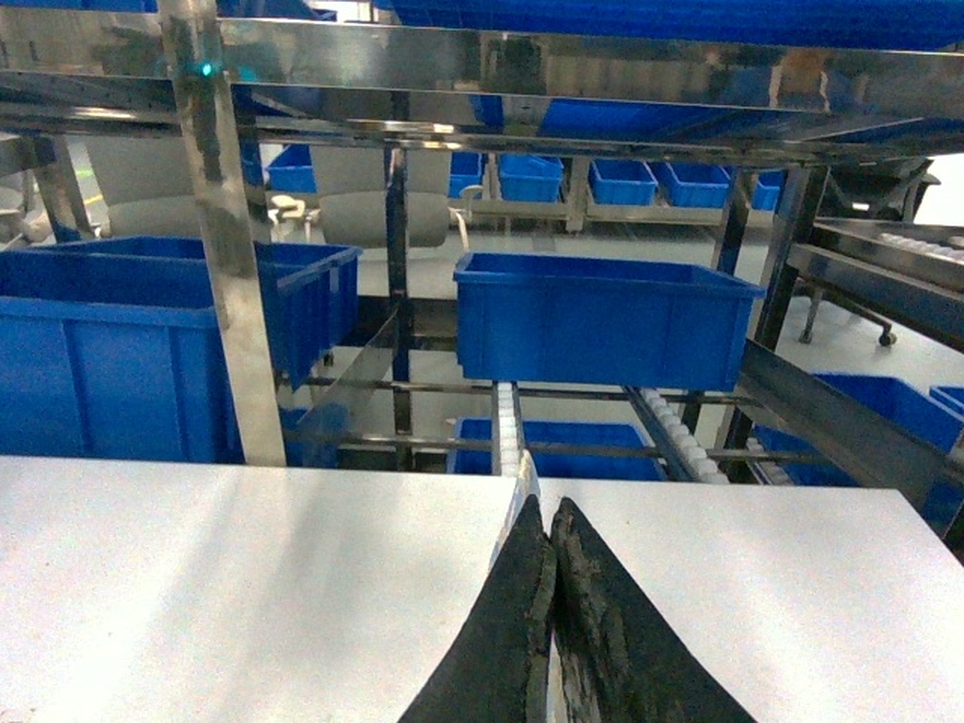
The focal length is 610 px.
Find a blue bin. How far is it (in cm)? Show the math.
Position in the image: (539, 317)
Endpoints: (458, 314), (747, 328)
Size in pixels = sqrt((747 - 458)^2 + (328 - 314)^2) = 289 px
Real size: about 44.7 cm
Depth = focal length * real size / size in pixels = 610 * 44.7 / 289 = 94.3 cm
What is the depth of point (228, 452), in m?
0.624
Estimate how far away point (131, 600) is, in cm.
41.1
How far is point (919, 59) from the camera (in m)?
0.380
